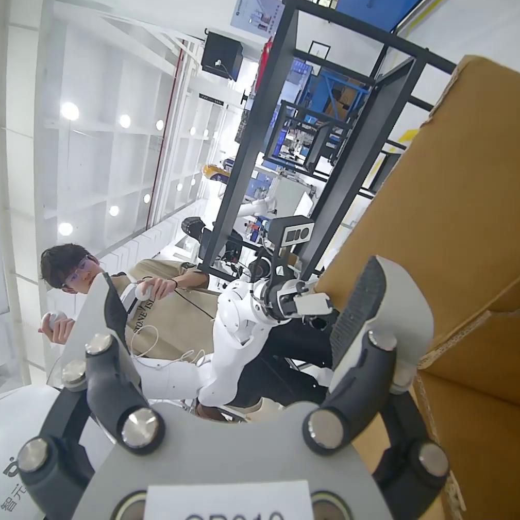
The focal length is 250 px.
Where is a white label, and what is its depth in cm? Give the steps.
Location: (265, 500)
Edges: (146, 500), (311, 500)
Apparent size = 311 - 146 = 165 px
True size ≈ 3.4 cm
Distance = focal length · true size / apparent size = 250 · 3.4 / 165 = 5.2 cm
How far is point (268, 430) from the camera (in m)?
0.062
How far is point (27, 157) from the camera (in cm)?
346.2
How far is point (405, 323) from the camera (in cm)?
7.5
